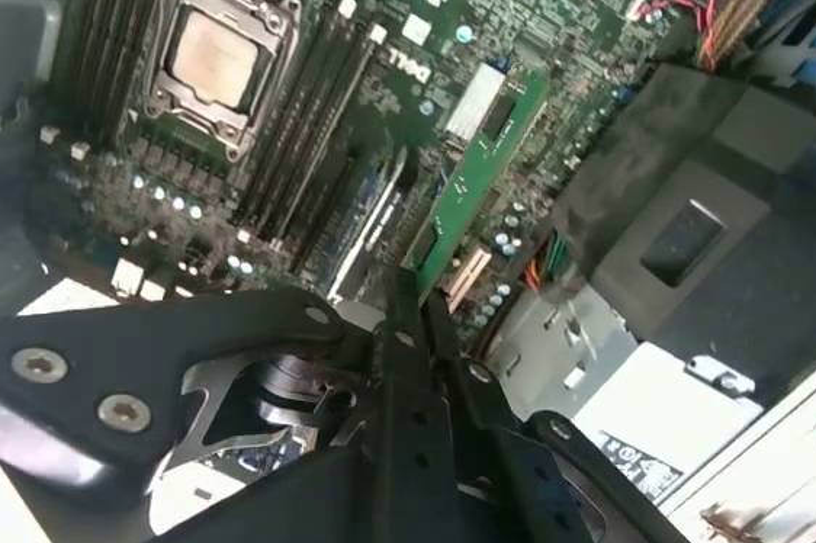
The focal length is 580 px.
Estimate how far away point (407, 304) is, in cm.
14.3
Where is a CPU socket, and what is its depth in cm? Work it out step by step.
Position in the image: (228, 42)
Edge pixels: (160, 47), (281, 84)
Span in pixels = √((281 − 160)² + (84 − 47)²) = 127 px
Actual span ≈ 7.3 cm
Depth = focal length × actual span / span in pixels = 580 × 7.3 / 127 = 33.3 cm
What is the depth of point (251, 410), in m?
0.11
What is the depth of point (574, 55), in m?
0.32
